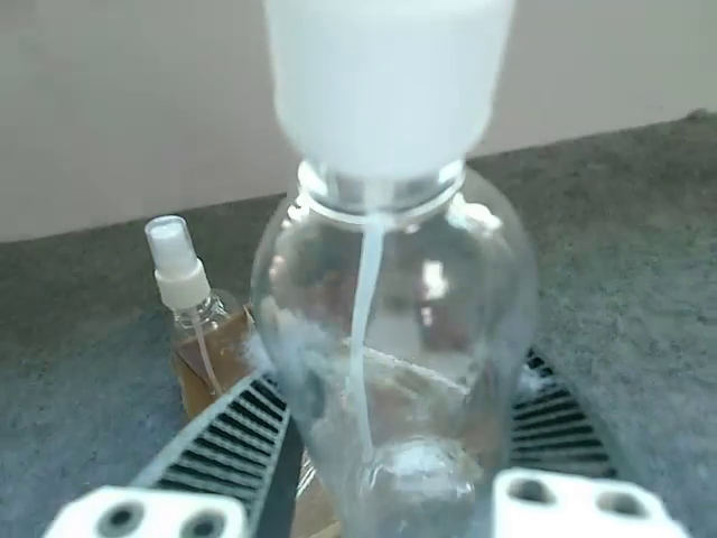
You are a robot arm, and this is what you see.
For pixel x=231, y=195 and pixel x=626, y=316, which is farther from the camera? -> pixel x=231, y=195
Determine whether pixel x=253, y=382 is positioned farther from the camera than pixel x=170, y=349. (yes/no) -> no
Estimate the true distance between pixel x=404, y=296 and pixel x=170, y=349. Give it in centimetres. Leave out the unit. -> 32.1
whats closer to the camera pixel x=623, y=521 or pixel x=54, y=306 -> pixel x=623, y=521
